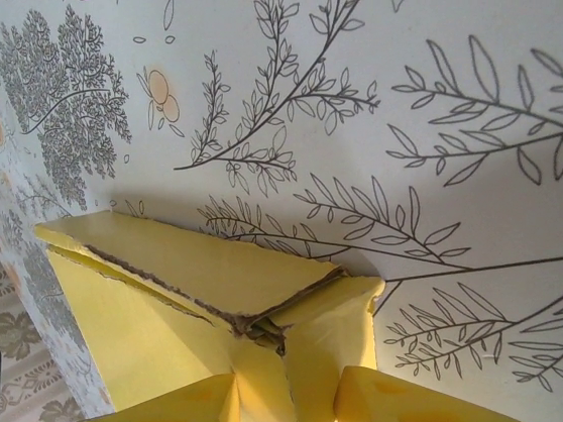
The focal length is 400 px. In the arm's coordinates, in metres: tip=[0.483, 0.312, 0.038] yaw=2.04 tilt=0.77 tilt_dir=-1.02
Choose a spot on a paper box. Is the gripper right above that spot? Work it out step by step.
Paper box: pixel (204, 276)
Spot straight below the gripper: (292, 391)
Gap right in the image ≈ -0.029 m
Gap up in the image ≈ 0.021 m
Image right, in the arm's axes = (cos(yaw), sin(yaw)) = (cos(2.04), sin(2.04)) = (-0.452, 0.892)
Image up, in the arm's axes = (-sin(yaw), cos(yaw)) = (-0.892, -0.452)
Move = gap right * image right + gap up * image up = -0.029 * (-0.452, 0.892) + 0.021 * (-0.892, -0.452) = (-0.006, -0.035) m
New position = tip + move = (0.483, 0.312) + (-0.006, -0.035) = (0.477, 0.277) m
Distance to move = sqrt((-0.006)^2 + (-0.035)^2) = 0.036 m
Lined up (within 0.02 m)? 0.036 >= 0.02, so no
